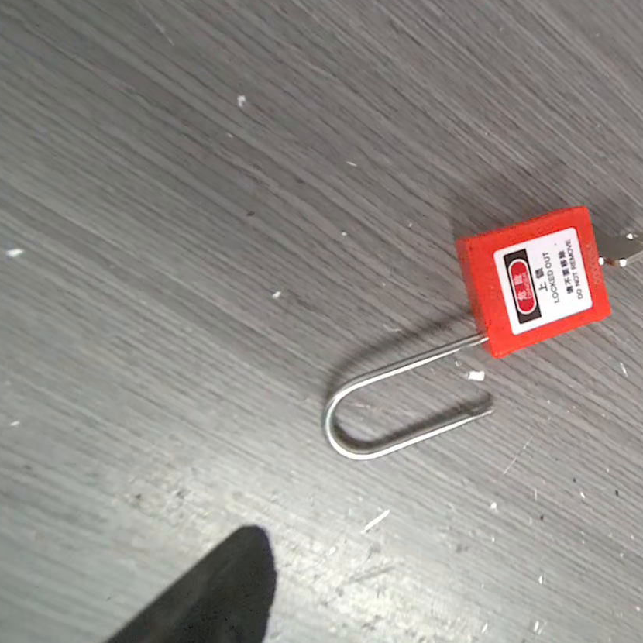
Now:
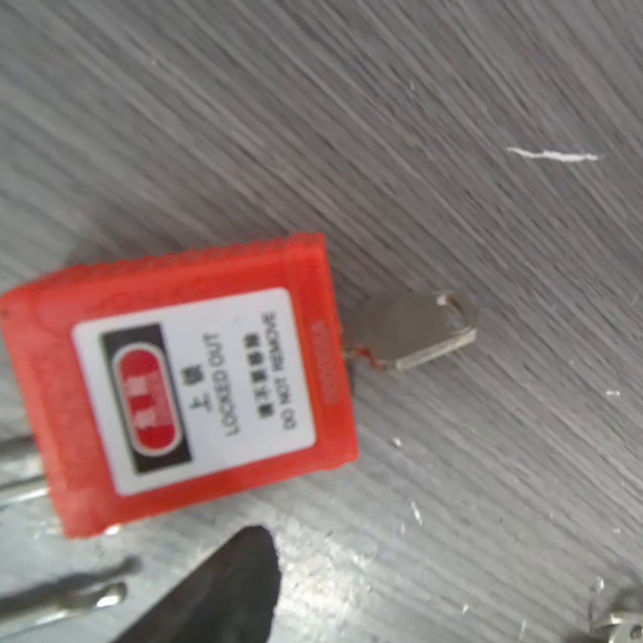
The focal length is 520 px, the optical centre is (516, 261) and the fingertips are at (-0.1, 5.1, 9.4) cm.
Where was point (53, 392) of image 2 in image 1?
[487, 285]
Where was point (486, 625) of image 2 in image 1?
out of view
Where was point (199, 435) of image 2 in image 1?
[543, 303]
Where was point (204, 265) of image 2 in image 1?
[539, 220]
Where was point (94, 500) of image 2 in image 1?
[503, 338]
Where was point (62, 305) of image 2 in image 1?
[490, 243]
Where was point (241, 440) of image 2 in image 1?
[560, 305]
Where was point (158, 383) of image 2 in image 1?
[526, 278]
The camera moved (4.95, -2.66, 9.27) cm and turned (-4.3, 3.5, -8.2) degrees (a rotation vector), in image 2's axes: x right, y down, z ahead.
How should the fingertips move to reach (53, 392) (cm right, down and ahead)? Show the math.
In image 1: (487, 285)
Lens distortion: small
Without the rotation = (487, 285) rotated by (4.3, -3.5, 8.2) degrees = (455, 239)
Disparity in x = 455 - 53 = 402 px
Pixels from centre = 455 - 516 = -61 px
Depth = (focal length × move right - pixels from centre × move ahead) / disparity = (520 × 4.95 - (-61) × 9.27) / 402 = (2574 - (-565.47)) / 402 = 3139.47 / 402 = 7.8 cm
Right of the camera ≈ -7.0 cm
Down from the camera ≈ 1.8 cm
Offset = (right, down, depth) - fingertips = (-7.0, 1.8, 7.8) - (-0.1, 5.1, 9.4) = (-6.9, -3.3, -1.6) cm
Between the fingers? no
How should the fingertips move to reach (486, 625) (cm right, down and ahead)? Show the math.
In image 1: out of view, so can't triangulate
Estimated depth ≈ 13.6 cm
Right of the camera ≈ -0.8 cm
Down from the camera ≈ 8.9 cm
Offset = (right, down, depth) - fingertips = (-0.8, 8.9, 13.6) - (-0.1, 5.1, 9.4) = (-0.7, 3.8, 4.2) cm
Between the fingers? no
